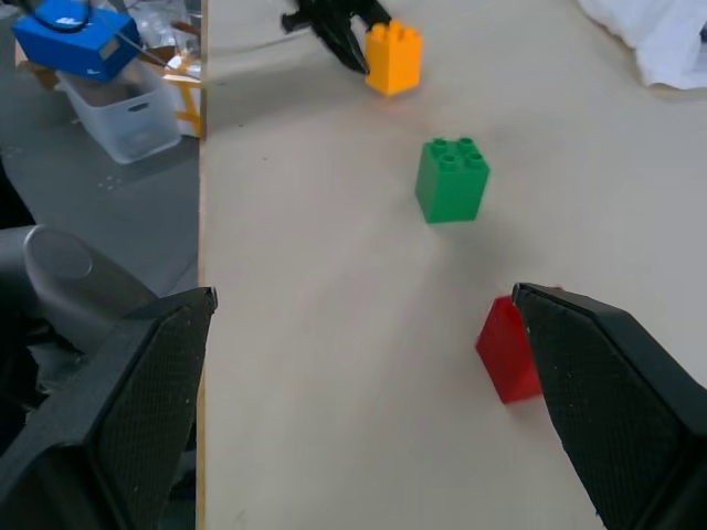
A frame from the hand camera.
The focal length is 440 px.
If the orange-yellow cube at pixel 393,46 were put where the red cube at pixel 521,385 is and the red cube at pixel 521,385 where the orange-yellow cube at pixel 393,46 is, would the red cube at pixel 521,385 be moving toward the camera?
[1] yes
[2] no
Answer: 2
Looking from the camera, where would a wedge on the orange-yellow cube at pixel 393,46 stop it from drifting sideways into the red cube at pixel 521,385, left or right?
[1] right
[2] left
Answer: 1
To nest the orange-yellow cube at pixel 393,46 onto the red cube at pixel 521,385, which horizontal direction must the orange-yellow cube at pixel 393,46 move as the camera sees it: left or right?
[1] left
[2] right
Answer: 2
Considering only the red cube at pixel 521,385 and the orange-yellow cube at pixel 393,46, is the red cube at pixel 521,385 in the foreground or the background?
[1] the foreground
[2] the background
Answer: 1
